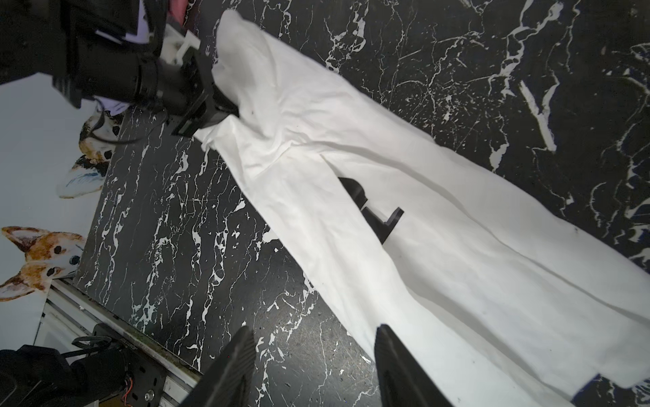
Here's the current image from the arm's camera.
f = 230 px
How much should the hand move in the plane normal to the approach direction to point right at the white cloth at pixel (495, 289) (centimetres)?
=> 17.4 cm right, 7.8 cm down
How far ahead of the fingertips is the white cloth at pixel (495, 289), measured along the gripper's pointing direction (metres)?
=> 0.103 m
